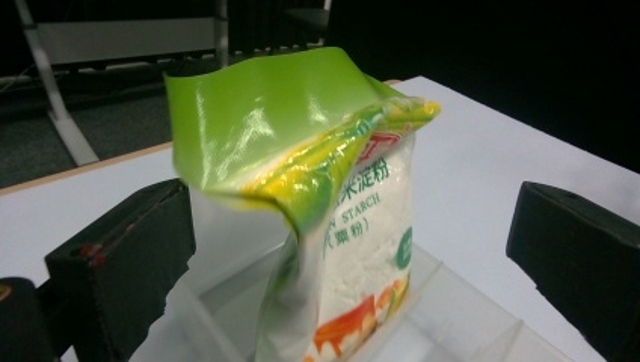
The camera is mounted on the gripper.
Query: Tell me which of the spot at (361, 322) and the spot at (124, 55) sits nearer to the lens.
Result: For the spot at (361, 322) versus the spot at (124, 55), closer to the camera is the spot at (361, 322).
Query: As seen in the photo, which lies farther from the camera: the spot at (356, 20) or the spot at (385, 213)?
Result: Looking at the spot at (356, 20) and the spot at (385, 213), the one further back is the spot at (356, 20).
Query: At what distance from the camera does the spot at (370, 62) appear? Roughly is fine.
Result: The camera depth at the spot at (370, 62) is 126 centimeters.
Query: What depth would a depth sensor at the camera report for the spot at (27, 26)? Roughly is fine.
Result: The spot at (27, 26) has a depth from the camera of 117 centimeters.
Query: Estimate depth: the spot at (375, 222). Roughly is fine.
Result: Looking through the camera, the spot at (375, 222) is about 16 centimeters away.
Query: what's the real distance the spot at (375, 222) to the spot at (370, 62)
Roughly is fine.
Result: Straight-line distance, the spot at (375, 222) to the spot at (370, 62): 120 centimeters.
